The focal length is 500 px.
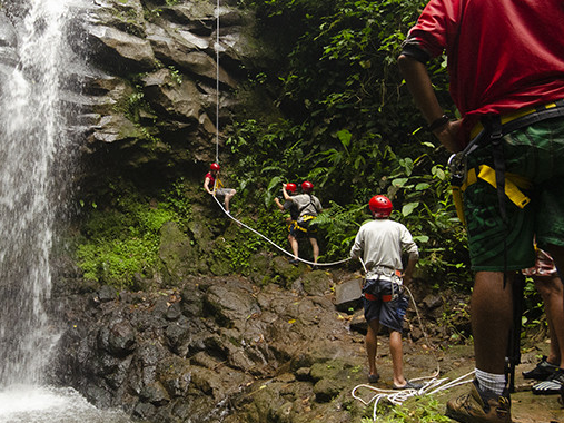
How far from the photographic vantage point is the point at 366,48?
9942 mm

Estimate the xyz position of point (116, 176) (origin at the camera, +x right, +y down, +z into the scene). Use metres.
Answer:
(-3.28, -0.69, 9.35)

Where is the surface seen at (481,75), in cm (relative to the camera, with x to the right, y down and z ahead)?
(87, -62, 237)

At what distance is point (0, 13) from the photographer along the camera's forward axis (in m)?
8.58

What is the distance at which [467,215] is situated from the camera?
2.51 meters

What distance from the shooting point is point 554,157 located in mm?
2196

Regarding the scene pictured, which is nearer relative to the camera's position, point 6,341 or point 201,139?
point 6,341

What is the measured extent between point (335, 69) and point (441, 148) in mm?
3206

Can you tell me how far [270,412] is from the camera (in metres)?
5.41

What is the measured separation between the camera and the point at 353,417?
440cm

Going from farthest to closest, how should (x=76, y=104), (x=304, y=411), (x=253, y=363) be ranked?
(x=76, y=104), (x=253, y=363), (x=304, y=411)

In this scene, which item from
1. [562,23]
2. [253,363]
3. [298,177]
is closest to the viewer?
[562,23]

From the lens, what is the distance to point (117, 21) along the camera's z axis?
367 inches

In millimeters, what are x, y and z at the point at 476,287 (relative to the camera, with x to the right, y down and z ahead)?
(827, 321, 2399)

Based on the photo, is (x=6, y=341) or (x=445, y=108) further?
(x=445, y=108)

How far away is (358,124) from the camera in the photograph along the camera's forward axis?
10.0 meters

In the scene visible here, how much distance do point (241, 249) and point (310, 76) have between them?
4.17m

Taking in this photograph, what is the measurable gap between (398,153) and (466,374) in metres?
5.63

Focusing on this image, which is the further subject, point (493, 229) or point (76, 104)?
point (76, 104)

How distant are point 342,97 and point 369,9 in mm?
1735

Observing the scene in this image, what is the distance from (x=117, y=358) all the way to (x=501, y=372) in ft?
19.1

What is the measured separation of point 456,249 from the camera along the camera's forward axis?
24.6 ft

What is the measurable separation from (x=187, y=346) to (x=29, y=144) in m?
4.53
